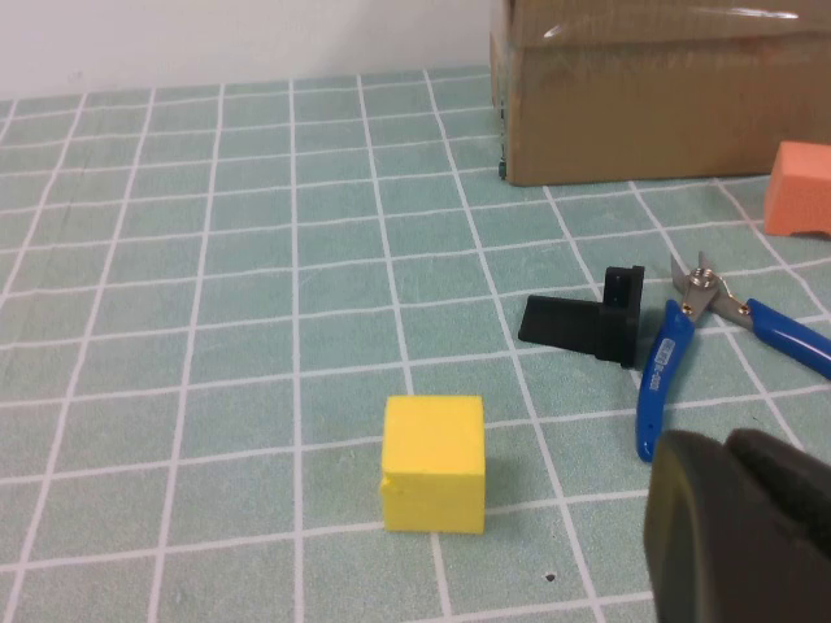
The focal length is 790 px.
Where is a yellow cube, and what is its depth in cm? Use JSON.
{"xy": [435, 462], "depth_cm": 26.0}
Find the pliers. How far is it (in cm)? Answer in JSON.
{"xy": [662, 377], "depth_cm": 32.3}
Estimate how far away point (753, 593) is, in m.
0.068
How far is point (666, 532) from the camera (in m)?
0.103
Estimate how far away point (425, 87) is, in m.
0.554
